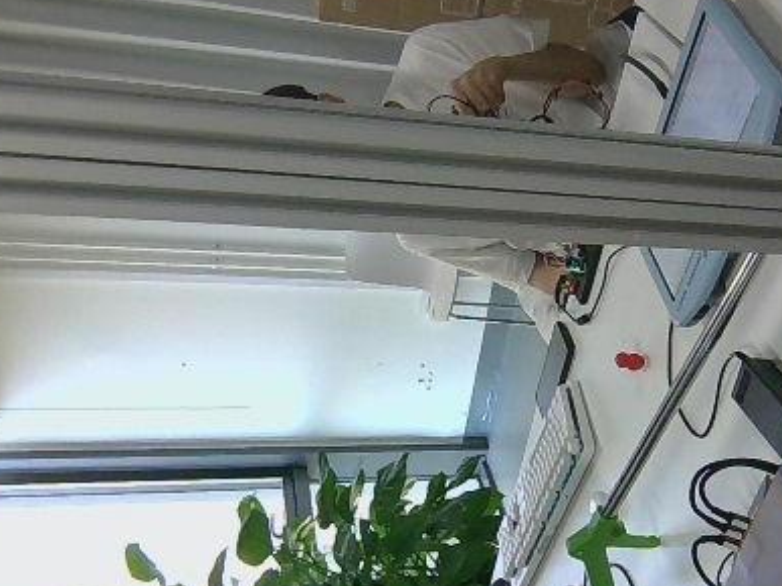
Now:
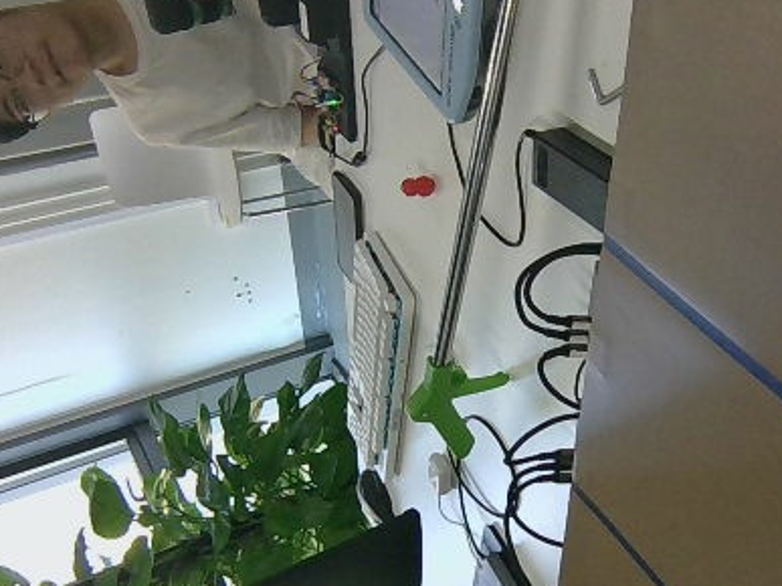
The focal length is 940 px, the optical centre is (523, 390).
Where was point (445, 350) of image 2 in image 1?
[615, 505]
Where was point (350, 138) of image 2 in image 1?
[581, 301]
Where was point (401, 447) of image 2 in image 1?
[540, 569]
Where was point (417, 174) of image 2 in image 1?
[631, 351]
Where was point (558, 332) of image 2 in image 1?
[718, 523]
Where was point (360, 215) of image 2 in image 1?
[569, 363]
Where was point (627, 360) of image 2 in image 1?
[773, 568]
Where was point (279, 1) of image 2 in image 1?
hidden
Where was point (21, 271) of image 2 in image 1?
[249, 308]
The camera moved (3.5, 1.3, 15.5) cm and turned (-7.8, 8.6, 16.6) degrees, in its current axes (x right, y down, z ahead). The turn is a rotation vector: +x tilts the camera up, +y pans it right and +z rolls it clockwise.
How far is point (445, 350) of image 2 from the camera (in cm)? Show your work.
Same point in image 1: (615, 505)
Lens distortion: small
With the camera's turn undone = (615, 505) rotated by (7.8, -8.6, -16.6) degrees = (486, 367)
Disparity in x = 486 − 445 = 41 px
Pixels from centre = 486 − 523 = -37 px
Depth = (focal length × move right − pixels from centre × move ahead) / disparity = (940 × 3.5 − (-37) × 15.5) / 41 = (3290 − (-573.5)) / 41 = 3863.5 / 41 = 94.2 cm
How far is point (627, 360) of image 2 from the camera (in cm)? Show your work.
Same point in image 1: (773, 568)
Lens distortion: small
With the camera's turn undone = (773, 568) rotated by (7.8, -8.6, -16.6) degrees = (647, 381)
Disparity in y = 381 − 360 = 21 px
Pixels from centre = 381 − 390 = -9 px
Depth = (focal length × move down − pixels from centre × move ahead) / disparity = (940 × 1.3 − (-9) × 15.5) / 21 = (1222 − (-139.5)) / 21 = 1361.5 / 21 = 64.8 cm
